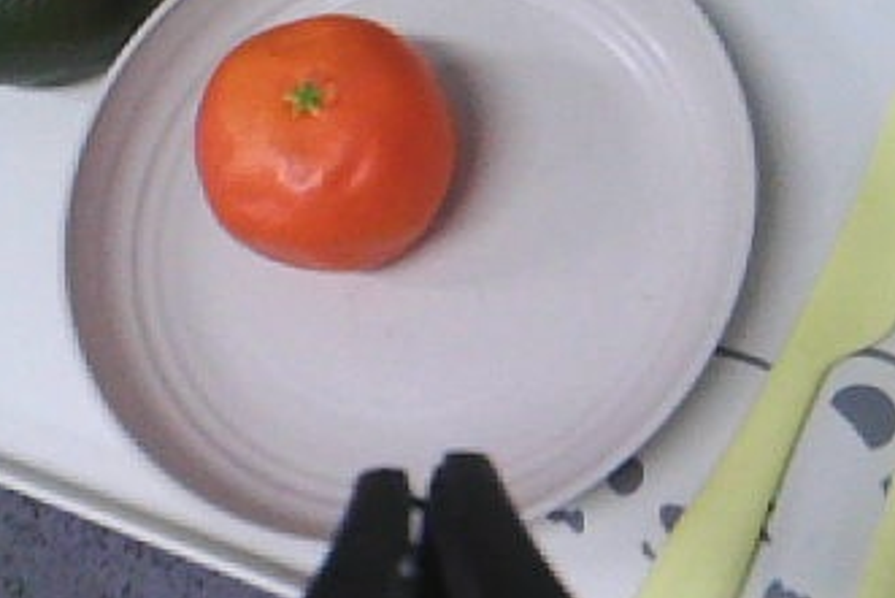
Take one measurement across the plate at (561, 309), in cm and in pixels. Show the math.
Actual size ≈ 19.4 cm
Edge pixels: (65, 237), (752, 176)
Apparent size = √((752 − 65)² + (237 − 176)²) = 690 px
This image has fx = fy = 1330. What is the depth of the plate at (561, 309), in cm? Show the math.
Depth = focal length × actual size ÷ apparent size = 1330 × 19.4 ÷ 690 = 37.4 cm
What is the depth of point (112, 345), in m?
0.377
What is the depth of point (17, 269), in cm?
41.3
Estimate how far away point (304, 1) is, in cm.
41.4
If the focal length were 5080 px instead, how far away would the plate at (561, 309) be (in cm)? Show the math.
Depth = focal length × actual size ÷ apparent size = 5080 × 19.4 ÷ 690 = 142.8 cm
